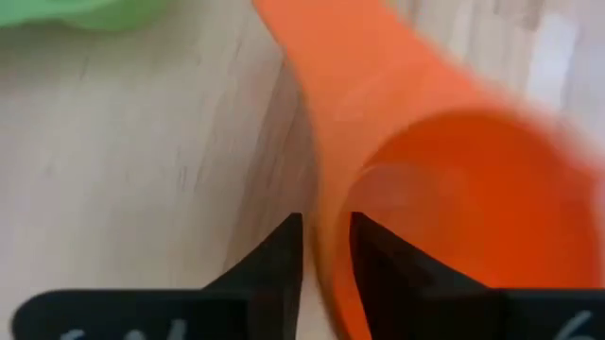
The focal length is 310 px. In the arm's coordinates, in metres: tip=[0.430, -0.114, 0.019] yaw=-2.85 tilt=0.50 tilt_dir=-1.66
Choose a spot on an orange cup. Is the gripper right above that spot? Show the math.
Orange cup: pixel (458, 169)
Where the gripper would land: (315, 220)
Error right in the image ≈ 0.057 m
Error up in the image ≈ 0.020 m
Image right, in the arm's axes = (cos(yaw), sin(yaw)) = (cos(-2.85), sin(-2.85)) = (-0.958, -0.287)
Image up, in the arm's axes = (-sin(yaw), cos(yaw)) = (0.287, -0.958)
Move = error right · image right + error up · image up = 0.057 · (-0.958, -0.287) + 0.020 · (0.287, -0.958) = (-0.049, -0.036) m
Goal = tip + move = (0.430, -0.114) + (-0.049, -0.036) = (0.381, -0.150) m
Length of the move = √((-0.049)² + (-0.036)²) = 0.061 m
Lined up (within 0.02 m)? 0.061 ≥ 0.02, so no
